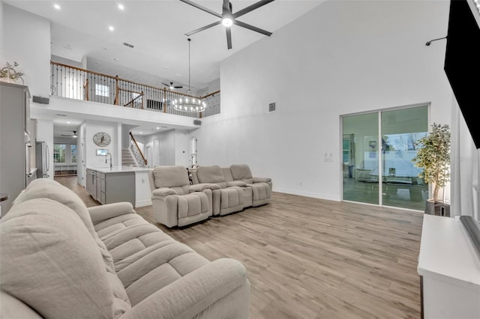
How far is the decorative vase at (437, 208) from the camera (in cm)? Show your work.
Edge pixels: (425, 206), (450, 209)
True size ≈ 37.1 cm
Size in the image = √((450 - 425)² + (209 - 206)²) = 25 px
Focal length ≈ 200 px
Distance from the camera = focal length · true size / size in the image = 200 · 37.1 / 25 = 296.8 cm
